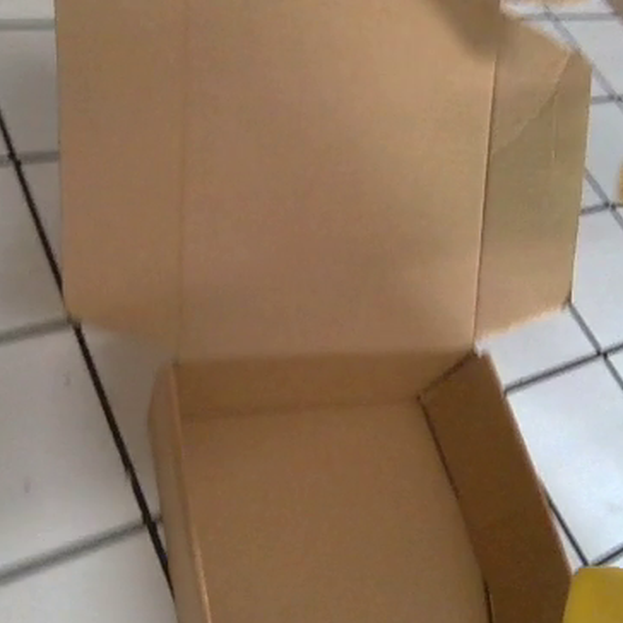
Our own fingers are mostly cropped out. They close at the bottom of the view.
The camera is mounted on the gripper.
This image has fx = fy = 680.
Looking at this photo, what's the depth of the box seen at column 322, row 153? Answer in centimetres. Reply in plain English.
The depth is 27.2 cm.

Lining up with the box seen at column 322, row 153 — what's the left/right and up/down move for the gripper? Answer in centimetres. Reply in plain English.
Needs 2.2 cm right and 2.3 cm up to point at the box seen at column 322, row 153.

